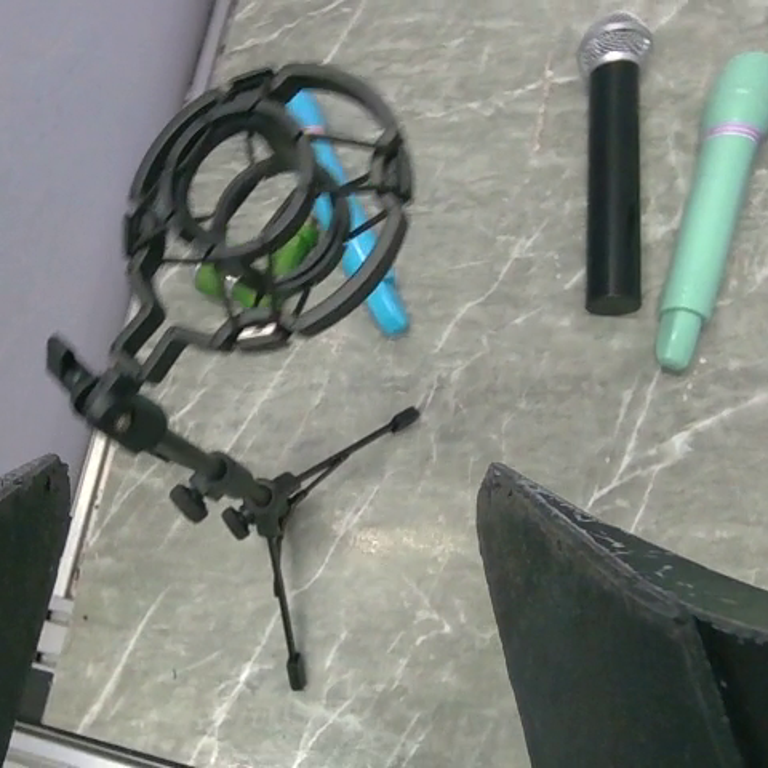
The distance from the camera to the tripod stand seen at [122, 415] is 22.6 centimetres.
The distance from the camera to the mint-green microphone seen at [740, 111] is 46.7 centimetres.
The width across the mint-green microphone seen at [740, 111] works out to 3.4 centimetres.
